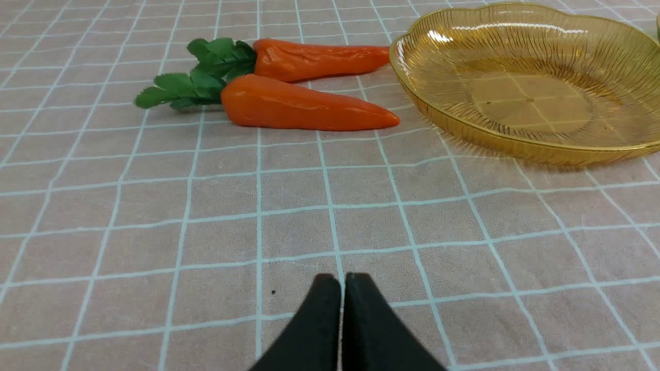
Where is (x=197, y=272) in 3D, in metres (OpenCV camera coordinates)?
(-0.079, 0.048, 0.275)

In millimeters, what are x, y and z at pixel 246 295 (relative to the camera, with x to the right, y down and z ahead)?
(-48, 59, 262)

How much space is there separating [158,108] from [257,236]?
7.24 inches

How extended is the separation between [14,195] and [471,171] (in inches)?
12.73

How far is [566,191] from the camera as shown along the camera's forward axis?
1.071ft

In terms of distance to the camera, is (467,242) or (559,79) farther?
(559,79)

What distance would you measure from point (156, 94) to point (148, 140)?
0.130 ft

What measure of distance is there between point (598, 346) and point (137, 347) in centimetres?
23.6

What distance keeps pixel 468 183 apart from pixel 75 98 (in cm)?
34.8

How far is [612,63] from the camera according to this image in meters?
0.433

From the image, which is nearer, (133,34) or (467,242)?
(467,242)

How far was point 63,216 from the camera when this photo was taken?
0.309m

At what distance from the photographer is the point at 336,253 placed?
28.6 centimetres

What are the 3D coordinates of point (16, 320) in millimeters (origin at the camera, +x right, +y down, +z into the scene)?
(-169, 69, 251)

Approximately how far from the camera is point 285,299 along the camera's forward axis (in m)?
0.261

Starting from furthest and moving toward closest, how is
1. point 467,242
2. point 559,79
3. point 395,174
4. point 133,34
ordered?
point 133,34 → point 559,79 → point 395,174 → point 467,242

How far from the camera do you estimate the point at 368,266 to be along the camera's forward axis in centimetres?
27.8

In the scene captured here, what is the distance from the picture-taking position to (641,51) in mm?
417

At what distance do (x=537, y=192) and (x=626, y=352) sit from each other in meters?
0.120

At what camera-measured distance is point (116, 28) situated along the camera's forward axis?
0.532m

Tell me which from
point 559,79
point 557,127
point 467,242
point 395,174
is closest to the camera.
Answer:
point 467,242

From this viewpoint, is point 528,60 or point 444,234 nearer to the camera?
point 444,234

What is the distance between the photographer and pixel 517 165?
34.7 centimetres
